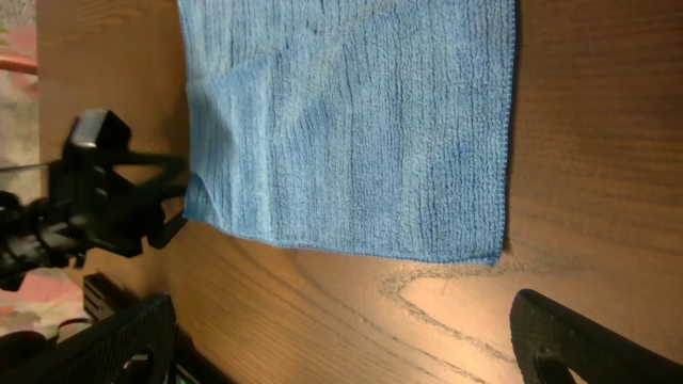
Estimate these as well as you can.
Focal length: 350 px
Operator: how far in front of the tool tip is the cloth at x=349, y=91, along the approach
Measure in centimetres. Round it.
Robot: 17
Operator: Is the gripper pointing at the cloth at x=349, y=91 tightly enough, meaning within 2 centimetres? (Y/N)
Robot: N
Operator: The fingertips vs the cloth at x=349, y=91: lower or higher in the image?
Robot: lower
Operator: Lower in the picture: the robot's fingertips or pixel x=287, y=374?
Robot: pixel x=287, y=374
